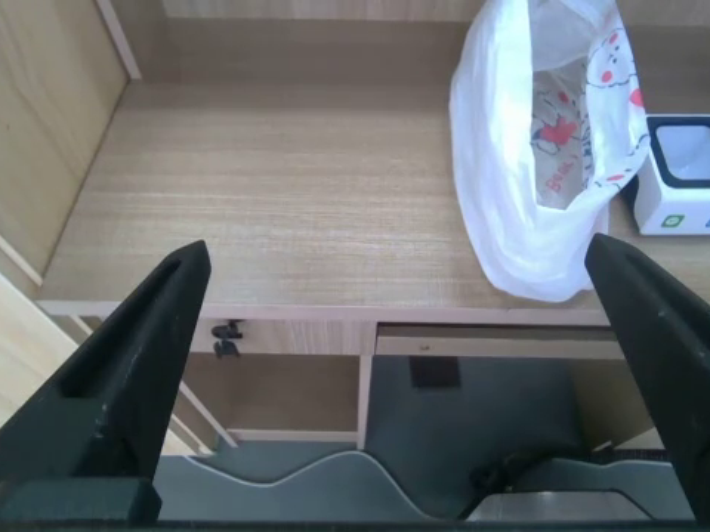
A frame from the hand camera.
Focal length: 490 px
Answer this for the image: the spot at [30, 472] closer to the camera than the spot at [243, 379]? Return a boolean. True
Camera-to-spot at [266, 234] range, in millimetres? Roughly is fine. Digits only. 460
The spot at [361, 455] — depth, in millimetres? Roughly is fine. Digits only. 982
So how far away from us is the spot at [39, 210] in this picture, in millimetres? Roughly is fine. Digits only. 425
